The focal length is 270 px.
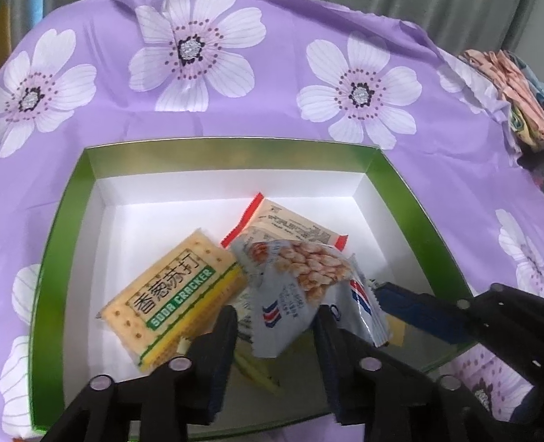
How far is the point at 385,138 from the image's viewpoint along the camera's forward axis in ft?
1.357

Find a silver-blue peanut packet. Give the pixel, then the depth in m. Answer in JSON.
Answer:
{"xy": [302, 276], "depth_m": 0.110}

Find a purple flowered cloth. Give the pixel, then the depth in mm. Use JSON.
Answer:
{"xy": [191, 49], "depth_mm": 349}

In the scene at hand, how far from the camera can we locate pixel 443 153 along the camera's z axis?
0.436m

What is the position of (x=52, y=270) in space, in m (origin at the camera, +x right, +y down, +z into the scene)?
(-0.127, 0.026, 0.118)

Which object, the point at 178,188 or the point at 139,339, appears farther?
the point at 178,188

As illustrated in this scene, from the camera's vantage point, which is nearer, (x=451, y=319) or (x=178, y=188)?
(x=451, y=319)

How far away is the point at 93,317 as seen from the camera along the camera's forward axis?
0.159 m

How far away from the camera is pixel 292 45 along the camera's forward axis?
0.379 metres

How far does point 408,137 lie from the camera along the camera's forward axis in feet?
1.412

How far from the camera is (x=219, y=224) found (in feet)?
0.783

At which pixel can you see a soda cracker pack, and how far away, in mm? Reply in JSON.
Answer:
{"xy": [178, 289], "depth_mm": 174}

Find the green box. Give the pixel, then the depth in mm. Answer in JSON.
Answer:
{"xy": [58, 249], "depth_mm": 130}

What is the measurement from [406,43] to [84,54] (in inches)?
21.70

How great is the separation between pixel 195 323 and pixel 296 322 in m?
0.090

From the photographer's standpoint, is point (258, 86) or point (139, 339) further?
point (258, 86)

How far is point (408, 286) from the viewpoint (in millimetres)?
215

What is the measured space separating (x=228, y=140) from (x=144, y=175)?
0.078 m

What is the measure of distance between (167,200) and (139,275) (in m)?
0.088

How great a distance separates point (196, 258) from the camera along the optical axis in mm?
193

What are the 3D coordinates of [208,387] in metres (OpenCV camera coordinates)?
(-0.019, 0.049, 0.068)

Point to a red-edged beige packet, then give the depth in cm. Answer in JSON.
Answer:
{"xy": [293, 222], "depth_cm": 24.0}
